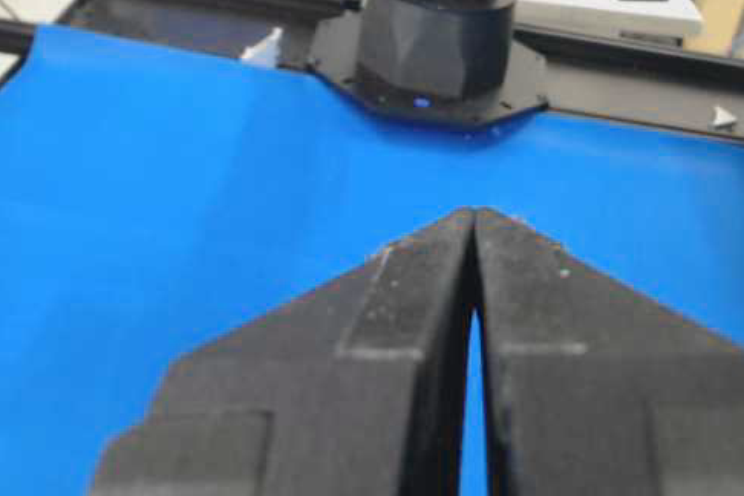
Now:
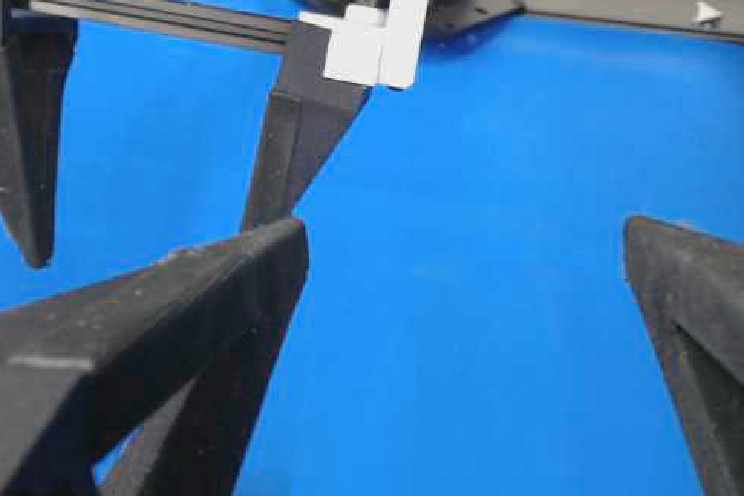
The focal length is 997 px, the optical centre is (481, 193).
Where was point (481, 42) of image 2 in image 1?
[505, 135]
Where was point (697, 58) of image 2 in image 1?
[713, 161]
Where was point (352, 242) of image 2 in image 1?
hidden
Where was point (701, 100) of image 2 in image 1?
[716, 201]
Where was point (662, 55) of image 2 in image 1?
[679, 156]
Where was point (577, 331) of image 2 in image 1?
hidden
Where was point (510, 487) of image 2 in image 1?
out of view
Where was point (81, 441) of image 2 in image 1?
on the gripper
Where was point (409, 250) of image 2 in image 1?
hidden
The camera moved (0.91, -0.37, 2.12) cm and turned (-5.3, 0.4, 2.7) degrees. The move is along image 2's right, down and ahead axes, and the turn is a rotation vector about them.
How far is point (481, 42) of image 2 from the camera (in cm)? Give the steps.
Match in image 1: (505, 135)
Lens distortion: small
Without the rotation = (505, 135) rotated by (5.3, -0.4, -2.7) degrees = (493, 41)
Parallax in x = 493 - 481 = 12 px
Pixels from centre = 493 - 481 = 12 px
Depth = (focal length * move right - pixels from centre * move ahead) / parallax = (997 * 0.91 - 12 * 2.12) / 12 = (907.27 - 25.44) / 12 = 881.83 / 12 = 73.5 cm
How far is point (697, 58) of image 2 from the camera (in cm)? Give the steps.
Match in image 1: (713, 161)
Lens distortion: small
Without the rotation = (713, 161) rotated by (5.3, -0.4, -2.7) degrees = (703, 57)
Parallax in x = 703 - 697 = 6 px, too small to triangulate
Depth ≈ 76.7 cm
